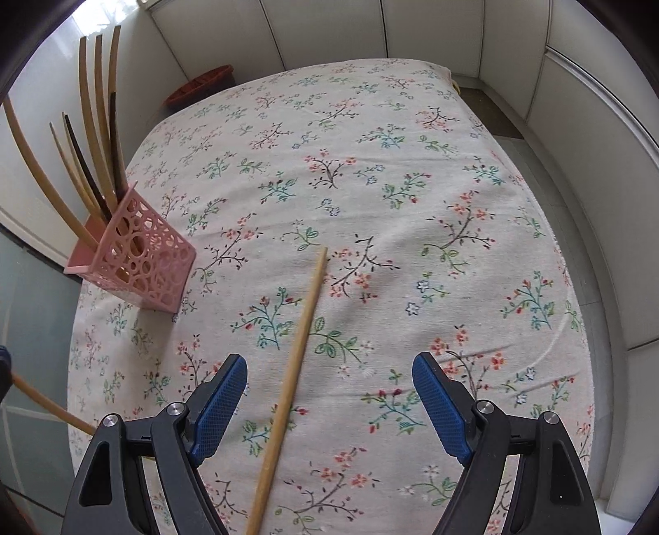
closer to viewer the floral cloth at pixel (391, 185) vs the spot at pixel (342, 323):
The spot at pixel (342, 323).
the loose wooden chopstick at pixel (297, 346) camera range:
162 mm.
dist the spot at pixel (244, 468) to the spot at pixel (316, 411):
72 mm.
Euclidean distance the loose wooden chopstick at pixel (297, 346) to the floral cloth at pixel (391, 185):
153 mm.
